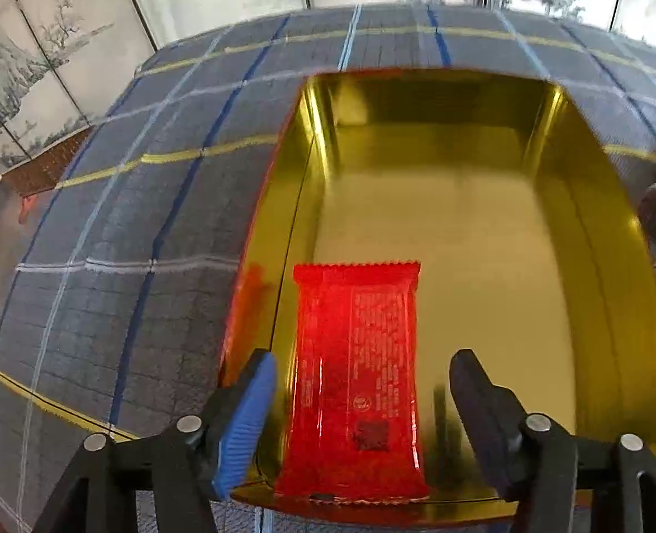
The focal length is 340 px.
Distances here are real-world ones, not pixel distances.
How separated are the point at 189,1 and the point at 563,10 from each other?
1.09m

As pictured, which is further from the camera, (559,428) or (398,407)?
(398,407)

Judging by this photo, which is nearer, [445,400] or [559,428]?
[559,428]

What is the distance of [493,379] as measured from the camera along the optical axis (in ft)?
0.45

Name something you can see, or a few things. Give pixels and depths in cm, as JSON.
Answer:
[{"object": "gold tin", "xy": [476, 244], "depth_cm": 17.3}, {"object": "red snack packet", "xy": [356, 382], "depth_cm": 13.4}]

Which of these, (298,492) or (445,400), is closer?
(298,492)

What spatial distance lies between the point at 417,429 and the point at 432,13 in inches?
19.03

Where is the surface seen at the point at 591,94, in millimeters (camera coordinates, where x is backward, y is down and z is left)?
(-230, -171, -251)

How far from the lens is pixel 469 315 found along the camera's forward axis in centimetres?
15.4

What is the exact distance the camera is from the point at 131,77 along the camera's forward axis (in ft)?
2.99

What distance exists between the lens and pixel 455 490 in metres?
0.12

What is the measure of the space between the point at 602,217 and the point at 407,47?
269mm

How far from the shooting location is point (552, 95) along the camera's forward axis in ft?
0.56

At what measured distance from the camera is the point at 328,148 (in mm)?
228

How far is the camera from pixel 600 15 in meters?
0.59

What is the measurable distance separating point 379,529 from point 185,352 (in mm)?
130

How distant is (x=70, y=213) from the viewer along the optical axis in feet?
0.87

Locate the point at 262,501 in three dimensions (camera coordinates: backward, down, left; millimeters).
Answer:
(-91, 75, 23)
